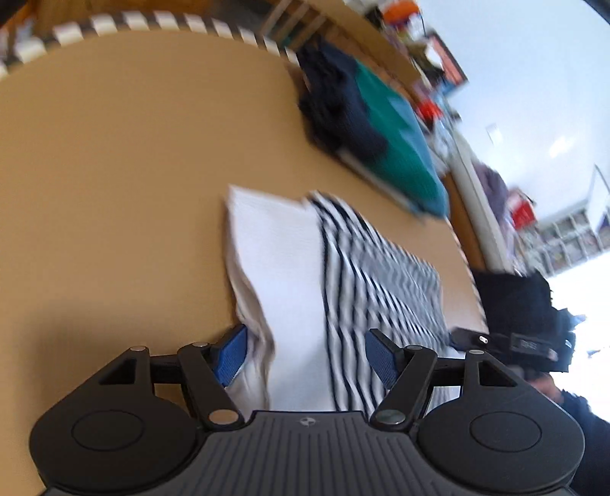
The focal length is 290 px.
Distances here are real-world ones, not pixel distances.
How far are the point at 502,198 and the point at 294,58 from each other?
66.60 inches

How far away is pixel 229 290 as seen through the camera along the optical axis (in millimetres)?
163

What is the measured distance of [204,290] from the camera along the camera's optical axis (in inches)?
5.97

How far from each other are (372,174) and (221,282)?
248 mm

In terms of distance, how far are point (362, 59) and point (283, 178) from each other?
26.86 inches

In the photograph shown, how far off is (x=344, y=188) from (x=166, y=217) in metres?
0.201

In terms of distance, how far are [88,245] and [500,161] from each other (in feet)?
8.130

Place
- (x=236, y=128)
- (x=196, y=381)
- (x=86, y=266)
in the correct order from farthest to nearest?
(x=236, y=128) → (x=86, y=266) → (x=196, y=381)

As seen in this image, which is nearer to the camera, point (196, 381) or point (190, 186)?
point (196, 381)

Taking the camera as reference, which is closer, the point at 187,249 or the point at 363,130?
the point at 187,249

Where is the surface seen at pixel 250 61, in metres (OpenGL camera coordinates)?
(-0.071, 0.257, -0.280)

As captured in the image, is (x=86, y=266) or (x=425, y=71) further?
(x=425, y=71)

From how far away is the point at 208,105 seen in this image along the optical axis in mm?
206

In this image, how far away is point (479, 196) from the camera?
1280mm

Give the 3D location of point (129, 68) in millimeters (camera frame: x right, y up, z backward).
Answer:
(-149, 167, -158)

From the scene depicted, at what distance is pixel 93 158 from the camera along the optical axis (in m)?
0.126

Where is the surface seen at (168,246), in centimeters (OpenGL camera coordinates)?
(-7.7, 1.2, -14.6)

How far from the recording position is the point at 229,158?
0.201 metres

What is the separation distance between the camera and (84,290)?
0.105 m

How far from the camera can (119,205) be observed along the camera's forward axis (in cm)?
13.2

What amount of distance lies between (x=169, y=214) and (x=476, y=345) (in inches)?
12.33

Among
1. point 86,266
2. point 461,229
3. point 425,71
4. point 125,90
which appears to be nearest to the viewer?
point 86,266

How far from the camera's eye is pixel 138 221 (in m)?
0.137
